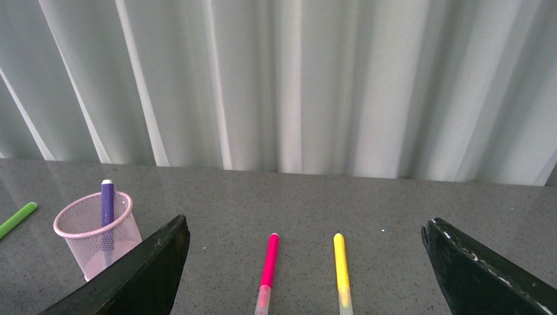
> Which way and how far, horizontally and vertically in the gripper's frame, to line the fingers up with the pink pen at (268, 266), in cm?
left: 2.3 cm, down: 26.3 cm
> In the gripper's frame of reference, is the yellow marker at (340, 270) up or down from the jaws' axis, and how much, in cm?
down: 26.0 cm
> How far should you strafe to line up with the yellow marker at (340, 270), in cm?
right: 7.1 cm
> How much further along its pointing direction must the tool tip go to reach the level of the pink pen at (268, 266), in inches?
around 8.3 in
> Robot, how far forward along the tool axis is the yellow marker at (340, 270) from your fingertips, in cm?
around 20.1 cm
